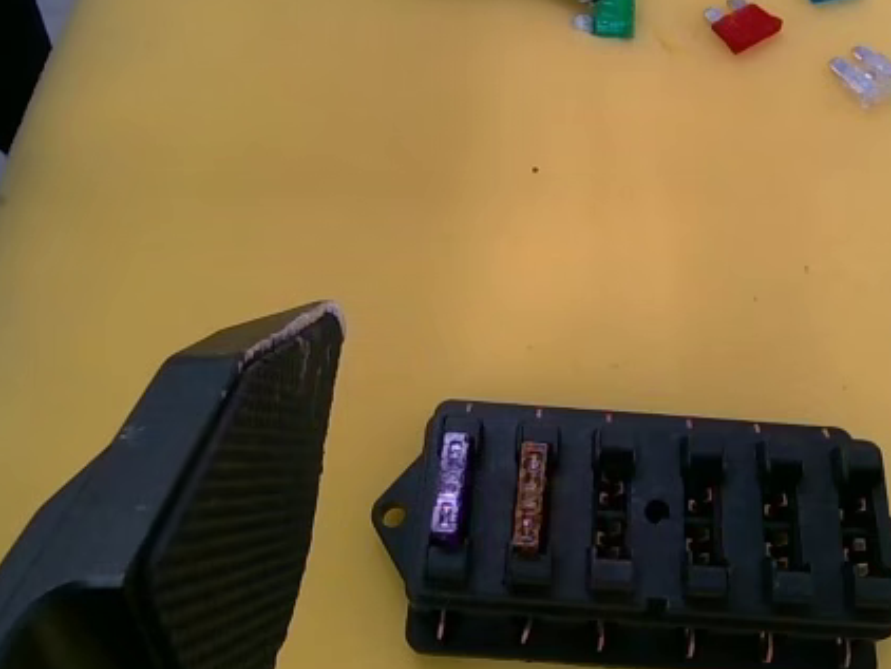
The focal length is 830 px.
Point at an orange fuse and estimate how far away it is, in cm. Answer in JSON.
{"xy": [533, 490], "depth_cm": 15.1}
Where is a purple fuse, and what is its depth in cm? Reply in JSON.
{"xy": [450, 490], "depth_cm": 14.7}
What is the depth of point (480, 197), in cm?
21.3
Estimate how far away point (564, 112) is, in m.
0.228
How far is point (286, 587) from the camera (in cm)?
8.2
